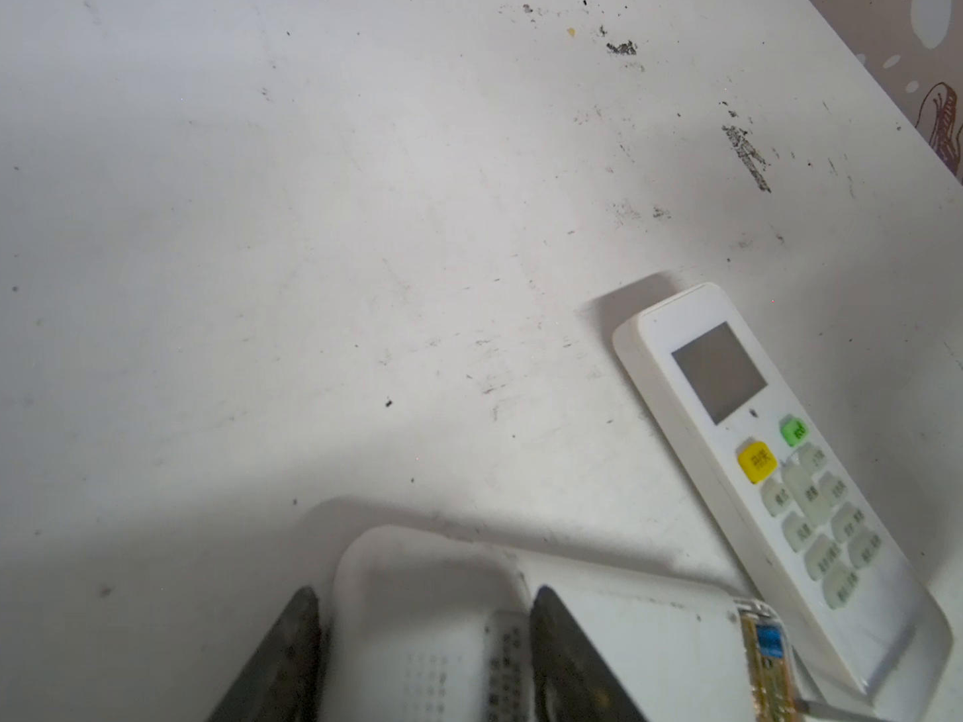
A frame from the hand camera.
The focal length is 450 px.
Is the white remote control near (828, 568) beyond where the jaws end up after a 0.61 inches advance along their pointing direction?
yes
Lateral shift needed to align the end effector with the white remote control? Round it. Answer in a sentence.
The lateral move that lines the hand up with the white remote control is 5 inches right.
